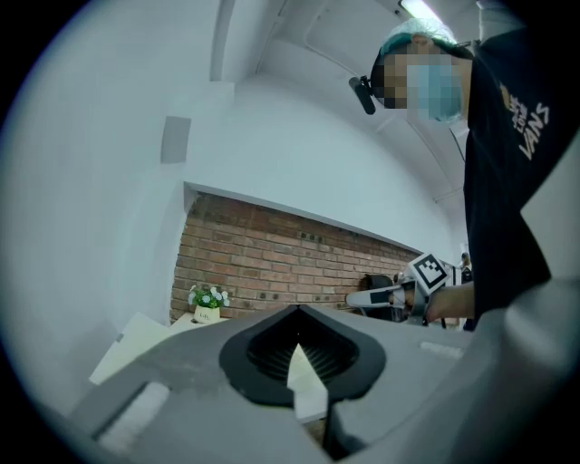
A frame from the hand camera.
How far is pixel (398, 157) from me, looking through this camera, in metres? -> Around 1.625m
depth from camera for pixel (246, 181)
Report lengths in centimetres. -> Around 69.0cm
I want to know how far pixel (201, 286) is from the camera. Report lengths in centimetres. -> Around 62.8cm
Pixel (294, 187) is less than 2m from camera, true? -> Yes
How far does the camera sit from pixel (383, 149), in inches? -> Around 56.9in
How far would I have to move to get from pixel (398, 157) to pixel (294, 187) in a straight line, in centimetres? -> Around 200.7cm
